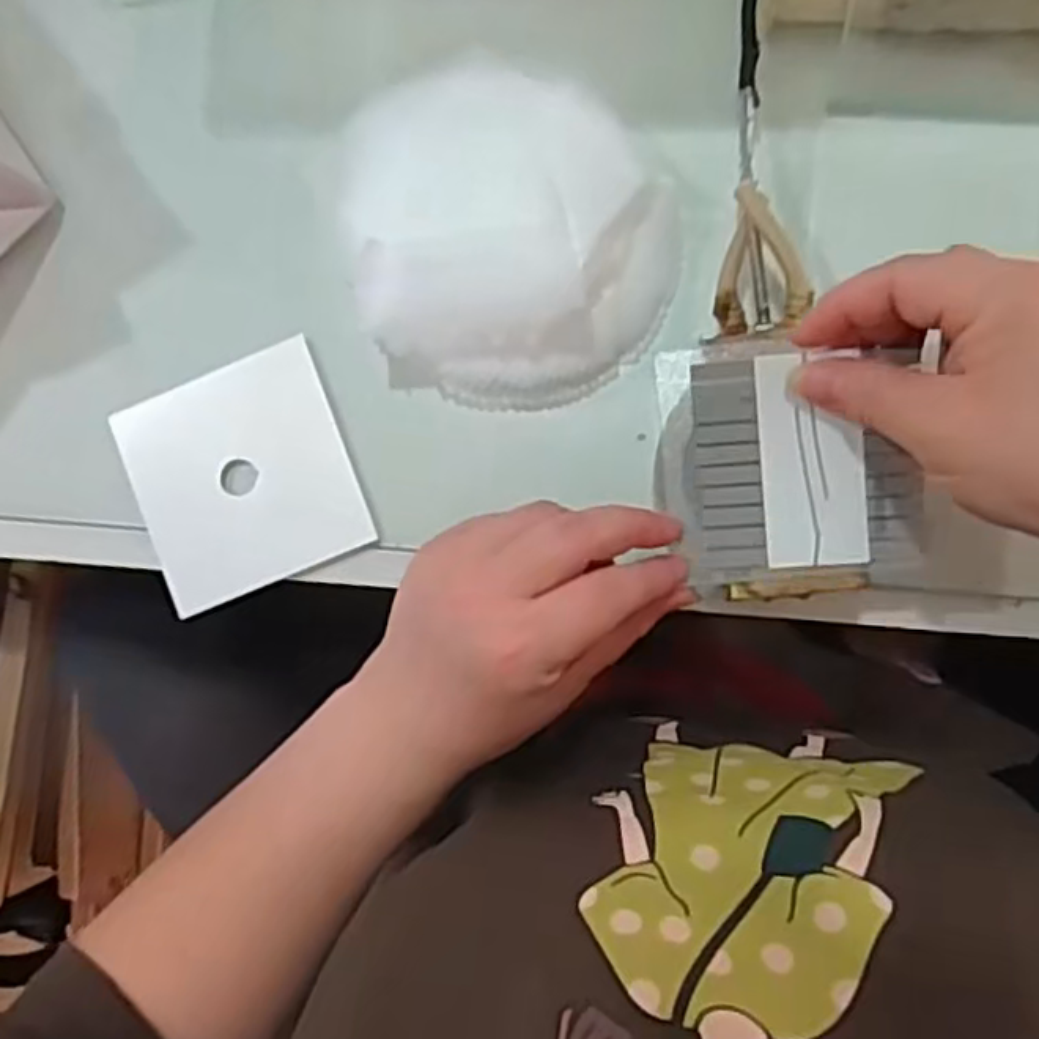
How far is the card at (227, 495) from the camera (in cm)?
43.1
